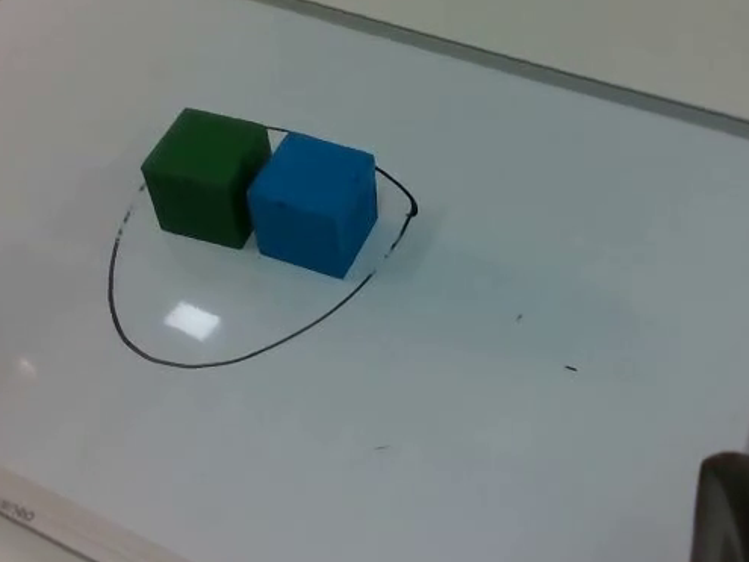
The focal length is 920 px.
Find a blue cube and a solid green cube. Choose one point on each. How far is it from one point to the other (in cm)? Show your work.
Blue cube: pixel (312, 196), depth ≈ 45.6 cm
Solid green cube: pixel (208, 158), depth ≈ 47.4 cm
Difference in the image plane ≈ 5.9 cm
Depth difference = 47.4 − 45.6 = 1.8 cm
Distance = √(difference in the image plane² + depth difference²) = √(5.9² + 1.8²) = 6.2 cm
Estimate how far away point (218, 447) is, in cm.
42.3
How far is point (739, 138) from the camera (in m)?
0.557
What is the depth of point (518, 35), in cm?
63.3
